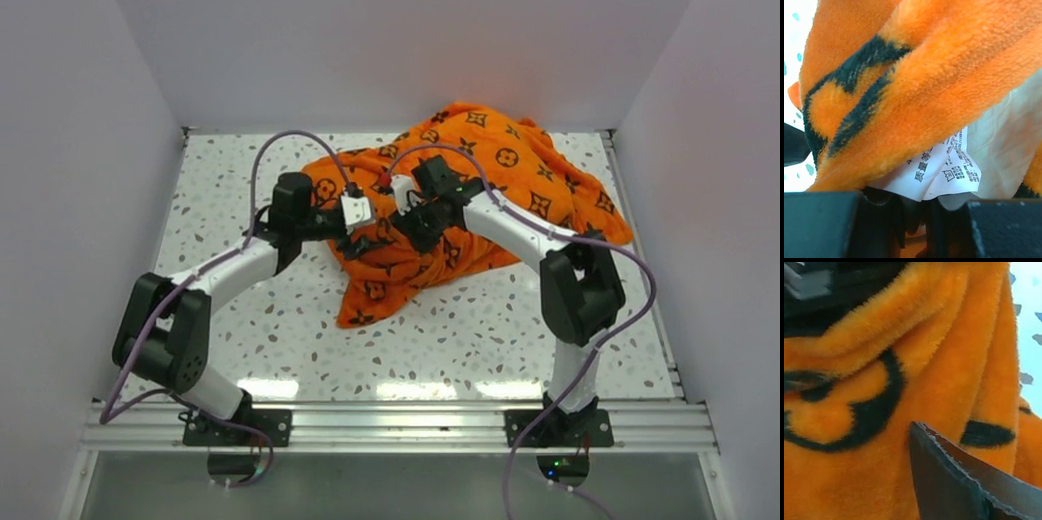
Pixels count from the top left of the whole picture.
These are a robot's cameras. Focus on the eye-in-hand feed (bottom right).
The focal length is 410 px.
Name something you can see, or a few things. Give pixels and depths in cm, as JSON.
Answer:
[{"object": "orange fabric", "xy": [814, 456], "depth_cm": 14.1}]

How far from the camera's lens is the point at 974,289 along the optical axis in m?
0.147

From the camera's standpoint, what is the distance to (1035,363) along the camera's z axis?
0.988ft

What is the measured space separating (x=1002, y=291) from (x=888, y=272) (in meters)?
0.054

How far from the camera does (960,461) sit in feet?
0.359

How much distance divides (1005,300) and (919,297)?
4.8 centimetres

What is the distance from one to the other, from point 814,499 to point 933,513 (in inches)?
2.00

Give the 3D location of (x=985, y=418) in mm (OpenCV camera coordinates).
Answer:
(30, 11, 180)

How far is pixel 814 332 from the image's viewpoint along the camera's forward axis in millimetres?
121

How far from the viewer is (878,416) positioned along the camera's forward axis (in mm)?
143

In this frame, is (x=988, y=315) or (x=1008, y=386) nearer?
(x=988, y=315)

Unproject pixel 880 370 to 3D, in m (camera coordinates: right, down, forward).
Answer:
(-0.012, -0.007, 0.141)

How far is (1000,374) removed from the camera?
176mm

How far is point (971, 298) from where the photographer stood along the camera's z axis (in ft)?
0.483

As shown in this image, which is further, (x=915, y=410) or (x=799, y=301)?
(x=915, y=410)

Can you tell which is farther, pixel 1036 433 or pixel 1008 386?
pixel 1036 433

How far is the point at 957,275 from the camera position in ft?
0.449
